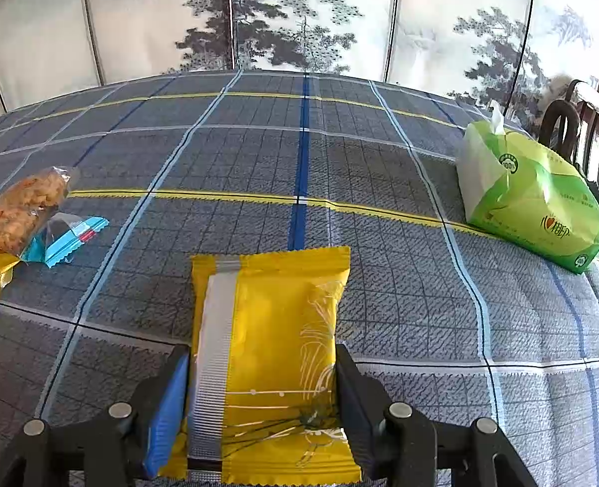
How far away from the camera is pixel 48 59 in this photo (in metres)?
0.674

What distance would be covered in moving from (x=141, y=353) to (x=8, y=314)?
0.323 ft

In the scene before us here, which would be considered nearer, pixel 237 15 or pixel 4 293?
pixel 4 293

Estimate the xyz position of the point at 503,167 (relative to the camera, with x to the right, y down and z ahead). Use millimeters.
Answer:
(142, -54, 173)

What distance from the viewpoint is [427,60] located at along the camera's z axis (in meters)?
0.830

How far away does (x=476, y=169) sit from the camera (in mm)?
201

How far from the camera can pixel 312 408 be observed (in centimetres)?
9.1

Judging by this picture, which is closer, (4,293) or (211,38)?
(4,293)

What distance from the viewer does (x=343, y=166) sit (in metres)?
0.235

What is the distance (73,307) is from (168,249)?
6.4 cm

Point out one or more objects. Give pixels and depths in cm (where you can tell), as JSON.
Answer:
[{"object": "tablecloth", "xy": [313, 149], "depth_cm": 25.1}, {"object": "chairs", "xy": [587, 134]}, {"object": "tissue pack", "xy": [527, 199]}]

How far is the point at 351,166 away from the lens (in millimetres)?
237

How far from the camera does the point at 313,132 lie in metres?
0.276

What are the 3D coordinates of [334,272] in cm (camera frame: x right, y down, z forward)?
(1.5, 1.2, 12.8)

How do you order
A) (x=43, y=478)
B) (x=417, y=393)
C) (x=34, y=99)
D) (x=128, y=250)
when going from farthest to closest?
(x=34, y=99) → (x=128, y=250) → (x=417, y=393) → (x=43, y=478)

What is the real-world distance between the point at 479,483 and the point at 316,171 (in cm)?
21.3

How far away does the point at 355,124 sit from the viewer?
30.1cm

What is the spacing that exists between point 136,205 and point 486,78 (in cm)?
116.5
